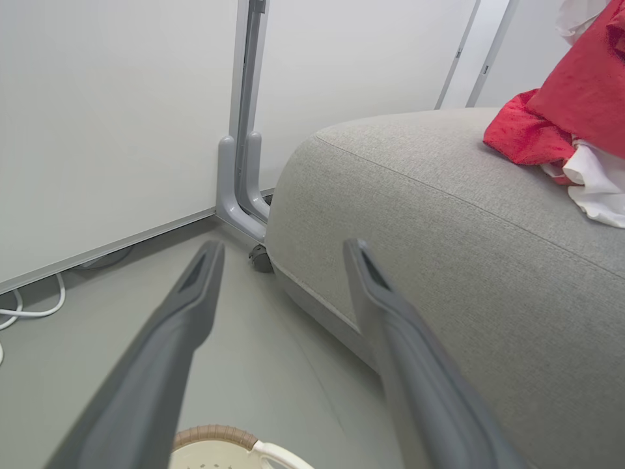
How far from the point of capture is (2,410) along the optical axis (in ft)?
1.214

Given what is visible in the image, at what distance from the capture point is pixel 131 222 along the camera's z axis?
1.828ft

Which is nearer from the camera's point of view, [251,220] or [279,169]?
[251,220]

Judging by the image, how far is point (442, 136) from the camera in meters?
0.436

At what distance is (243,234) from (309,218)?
0.367 meters

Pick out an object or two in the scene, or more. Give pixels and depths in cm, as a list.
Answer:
- seat (463,261): 32.5 cm
- clothing (614,98): 30.2 cm

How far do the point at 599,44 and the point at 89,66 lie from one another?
58.4 cm

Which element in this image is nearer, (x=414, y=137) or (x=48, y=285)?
(x=414, y=137)

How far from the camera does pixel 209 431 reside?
271mm

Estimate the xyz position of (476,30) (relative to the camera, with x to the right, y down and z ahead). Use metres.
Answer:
(0.626, -0.775, 1.193)

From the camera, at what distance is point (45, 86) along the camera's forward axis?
364 mm

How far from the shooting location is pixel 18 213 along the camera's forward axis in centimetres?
40.6

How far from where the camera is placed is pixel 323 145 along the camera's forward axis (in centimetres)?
43.8

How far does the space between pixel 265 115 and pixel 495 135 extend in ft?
1.554

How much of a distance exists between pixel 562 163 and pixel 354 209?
220mm

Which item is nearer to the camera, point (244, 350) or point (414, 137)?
point (414, 137)

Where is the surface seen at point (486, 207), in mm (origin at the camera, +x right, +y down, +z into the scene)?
(174, -27, 325)

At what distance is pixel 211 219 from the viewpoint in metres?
0.805
